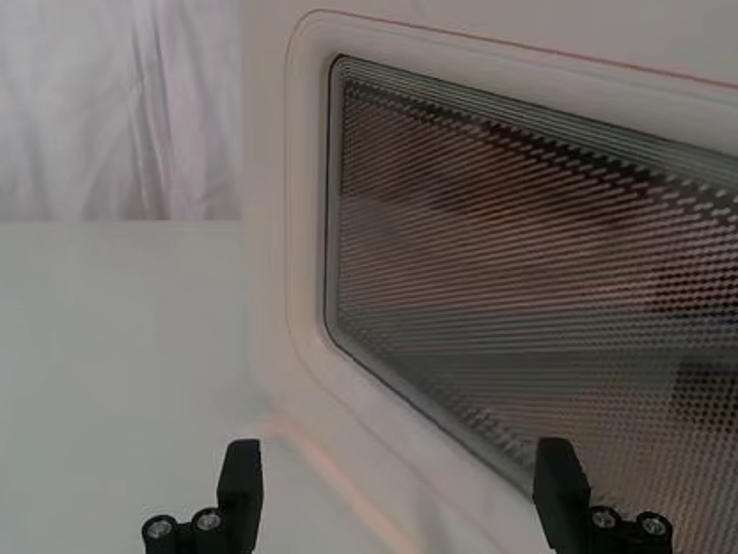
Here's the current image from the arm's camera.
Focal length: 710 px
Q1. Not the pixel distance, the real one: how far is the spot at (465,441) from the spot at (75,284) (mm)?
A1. 372 mm.

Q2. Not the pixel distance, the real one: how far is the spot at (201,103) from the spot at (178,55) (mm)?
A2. 48 mm.

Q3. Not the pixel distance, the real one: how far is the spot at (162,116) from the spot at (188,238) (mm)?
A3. 134 mm.

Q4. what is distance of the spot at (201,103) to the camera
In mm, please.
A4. 649 mm.

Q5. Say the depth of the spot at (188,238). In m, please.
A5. 0.600 m.

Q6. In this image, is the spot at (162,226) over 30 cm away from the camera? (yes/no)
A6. Yes.

